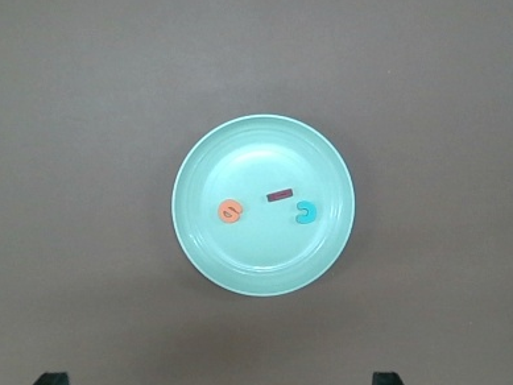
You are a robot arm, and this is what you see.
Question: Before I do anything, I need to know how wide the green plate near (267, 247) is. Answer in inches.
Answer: 7.8 in

